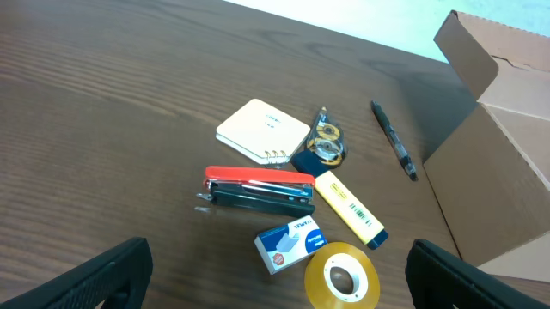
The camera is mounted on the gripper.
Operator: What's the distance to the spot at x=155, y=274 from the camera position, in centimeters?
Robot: 19.8 centimeters
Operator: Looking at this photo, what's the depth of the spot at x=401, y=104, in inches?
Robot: 17.1 inches
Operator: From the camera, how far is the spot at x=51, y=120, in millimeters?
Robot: 264 millimeters
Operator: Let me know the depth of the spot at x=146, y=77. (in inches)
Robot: 13.2 inches
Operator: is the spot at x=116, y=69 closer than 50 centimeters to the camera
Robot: yes
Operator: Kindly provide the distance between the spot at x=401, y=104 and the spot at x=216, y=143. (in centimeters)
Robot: 30.3 centimeters
